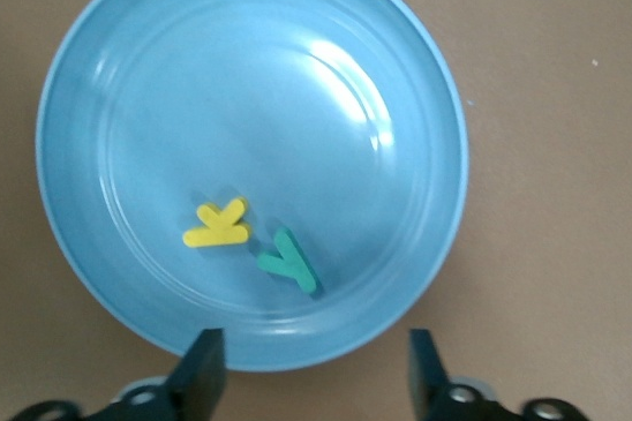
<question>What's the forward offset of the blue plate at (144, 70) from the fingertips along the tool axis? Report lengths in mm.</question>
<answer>57</answer>
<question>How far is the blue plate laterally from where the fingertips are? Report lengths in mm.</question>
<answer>left: 84</answer>
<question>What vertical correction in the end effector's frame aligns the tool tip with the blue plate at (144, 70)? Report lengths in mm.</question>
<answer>up: 109</answer>
